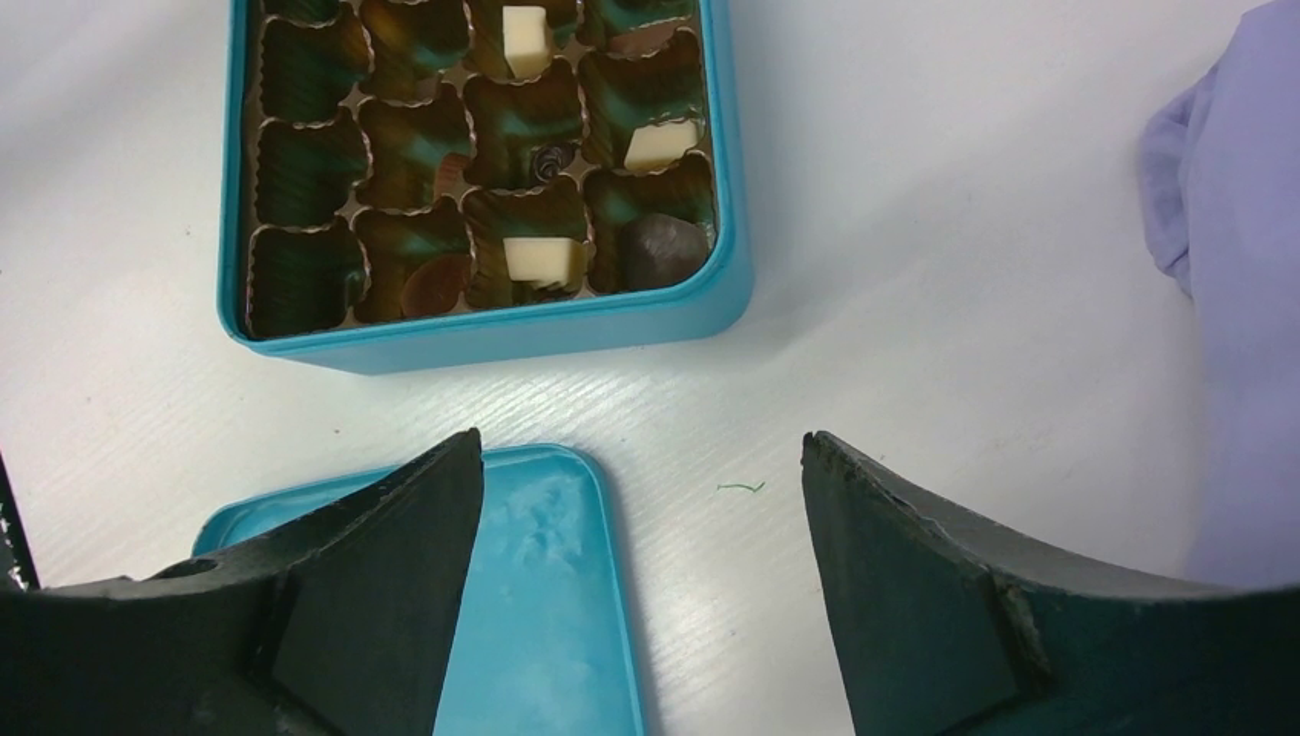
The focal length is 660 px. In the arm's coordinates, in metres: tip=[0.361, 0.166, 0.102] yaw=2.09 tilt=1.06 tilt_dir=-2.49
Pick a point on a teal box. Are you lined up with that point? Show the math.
Teal box: pixel (538, 325)
Going straight down, the gripper lands at: (700, 457)
Error right in the picture: about -0.046 m
Error up in the picture: about 0.041 m
Picture right, in the arm's axes = (cos(yaw), sin(yaw)) = (cos(2.09), sin(2.09)) = (-0.496, 0.868)
Picture up, in the arm's axes = (-sin(yaw), cos(yaw)) = (-0.868, -0.496)
Move = error right * picture right + error up * picture up = -0.046 * (-0.496, 0.868) + 0.041 * (-0.868, -0.496) = (-0.013, -0.060) m
Target = tip + move = (0.361, 0.166) + (-0.013, -0.060) = (0.348, 0.106) m
Distance to move = sqrt((-0.013)^2 + (-0.060)^2) = 0.061 m
Lined up (within 0.02 m)? 0.061 >= 0.02, so no
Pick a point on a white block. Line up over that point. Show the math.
White block: pixel (661, 144)
Going straight down, the gripper lands at: (700, 457)
Error right in the picture: about -0.007 m
Error up in the picture: about 0.108 m
Picture right, in the arm's axes = (cos(yaw), sin(yaw)) = (cos(2.09), sin(2.09)) = (-0.496, 0.868)
Picture up, in the arm's axes = (-sin(yaw), cos(yaw)) = (-0.868, -0.496)
Move = error right * picture right + error up * picture up = -0.007 * (-0.496, 0.868) + 0.108 * (-0.868, -0.496) = (-0.090, -0.060) m
Target = tip + move = (0.361, 0.166) + (-0.090, -0.060) = (0.271, 0.106) m
Distance to move = sqrt((-0.090)^2 + (-0.060)^2) = 0.108 m
Lined up before the move (within 0.02 m)? 0.108 >= 0.02, so no
